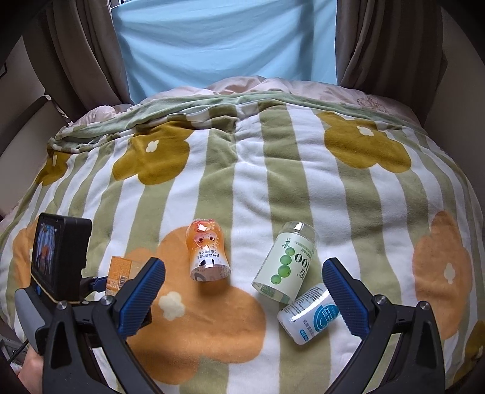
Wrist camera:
[request] Find the true width of the orange cartoon-print cup.
[reply] I'd say 0.051 meters.
[request] I need the length of the orange cartoon-print cup.
[reply] Approximately 0.092 meters.
[request] Need the farther of the blue sheet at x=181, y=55 and the orange cartoon-print cup from the camera.
[reply] The blue sheet is the more distant one.
